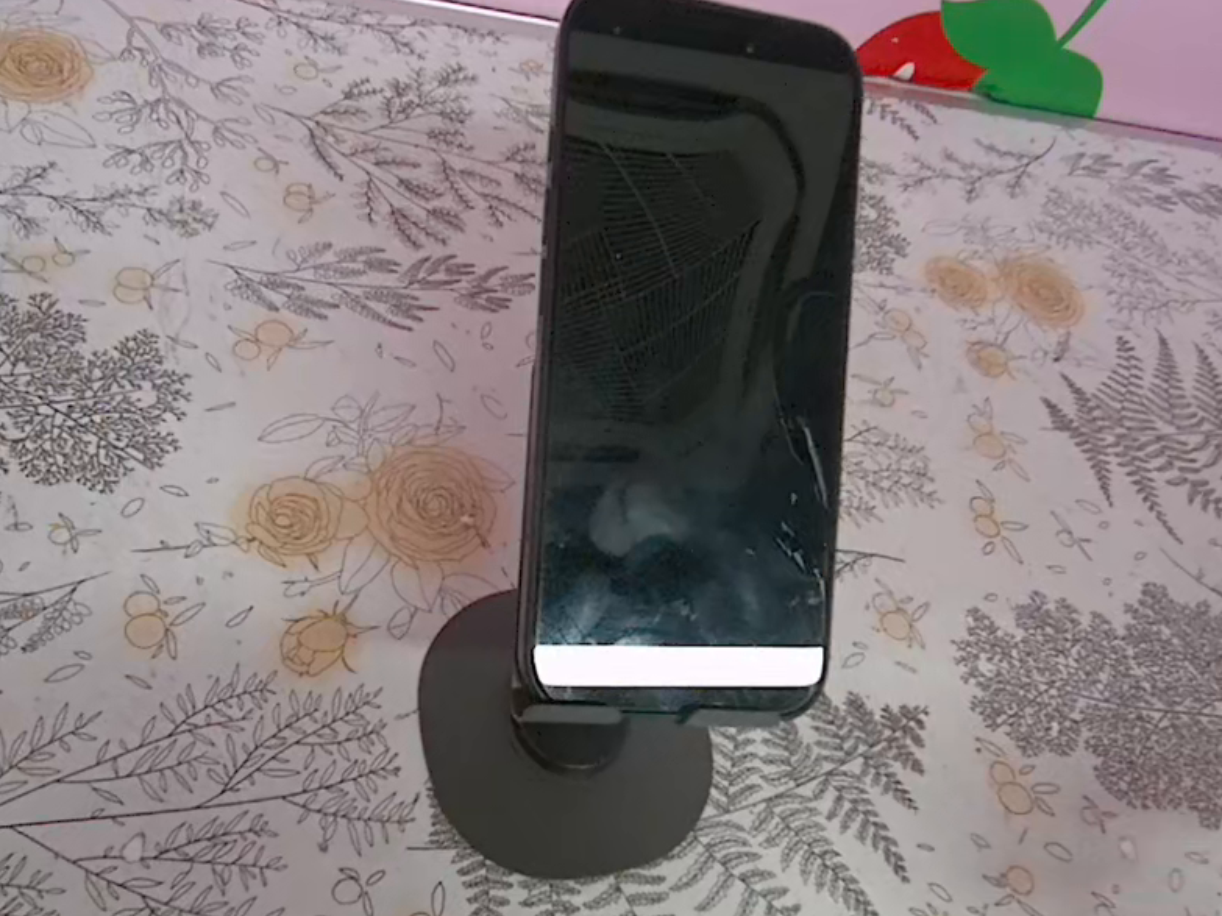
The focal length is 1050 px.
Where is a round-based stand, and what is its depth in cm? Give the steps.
Position in the image: (564, 798)
Endpoints: (421, 669), (673, 849)
Size in the image = sqrt((673 - 421)^2 + (849 - 669)^2) = 310 px
True size ≈ 8.0 cm
Distance = focal length * true size / size in the image = 1050 * 8.0 / 310 = 27.1 cm
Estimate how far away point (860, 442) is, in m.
0.36
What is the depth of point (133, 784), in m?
0.25
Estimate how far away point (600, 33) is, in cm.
22.1
